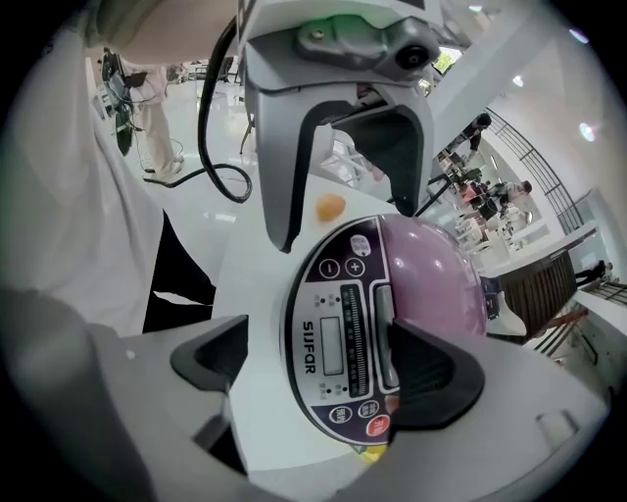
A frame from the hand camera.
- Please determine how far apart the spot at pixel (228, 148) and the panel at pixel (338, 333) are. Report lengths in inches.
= 78.0
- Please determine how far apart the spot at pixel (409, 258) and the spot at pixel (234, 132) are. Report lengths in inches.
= 90.4
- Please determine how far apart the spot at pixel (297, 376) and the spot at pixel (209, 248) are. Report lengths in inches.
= 45.0
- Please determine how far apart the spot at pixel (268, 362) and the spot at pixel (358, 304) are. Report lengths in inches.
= 9.5
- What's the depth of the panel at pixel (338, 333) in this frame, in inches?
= 3.5
